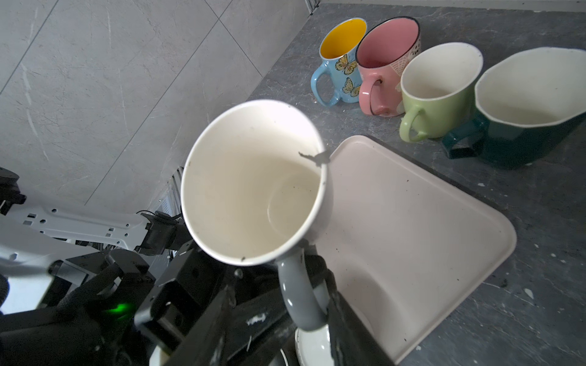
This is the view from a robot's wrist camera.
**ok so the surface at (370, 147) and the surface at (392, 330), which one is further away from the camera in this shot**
The surface at (370, 147).

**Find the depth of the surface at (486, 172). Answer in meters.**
0.282 m.

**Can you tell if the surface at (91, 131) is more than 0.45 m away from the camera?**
Yes.

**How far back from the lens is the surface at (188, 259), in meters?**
0.148 m.

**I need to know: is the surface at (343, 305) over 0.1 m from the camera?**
No.

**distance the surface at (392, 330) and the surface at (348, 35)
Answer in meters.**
0.454 m.

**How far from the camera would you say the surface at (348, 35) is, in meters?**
0.381 m.

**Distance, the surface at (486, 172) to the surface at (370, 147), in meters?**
0.163 m.

